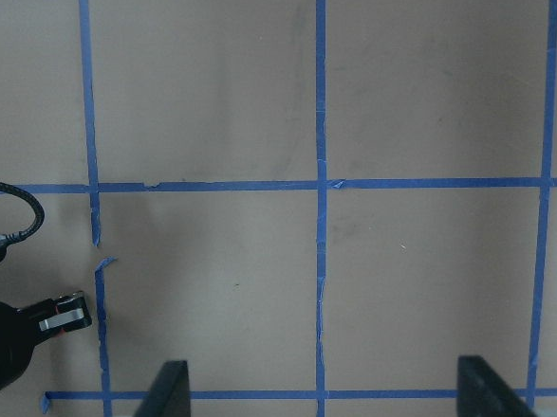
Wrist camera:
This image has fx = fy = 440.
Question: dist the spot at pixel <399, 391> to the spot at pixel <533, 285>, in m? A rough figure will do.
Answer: ~0.19 meters

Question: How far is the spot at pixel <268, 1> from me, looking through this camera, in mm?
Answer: ~447 millimeters

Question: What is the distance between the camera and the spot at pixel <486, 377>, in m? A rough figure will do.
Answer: ~0.13 meters

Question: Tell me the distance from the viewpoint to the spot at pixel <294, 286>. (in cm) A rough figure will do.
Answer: ~48 centimeters

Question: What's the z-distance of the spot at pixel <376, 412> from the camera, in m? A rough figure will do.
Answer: ~0.49 meters

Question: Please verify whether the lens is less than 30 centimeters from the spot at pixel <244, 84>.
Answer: No

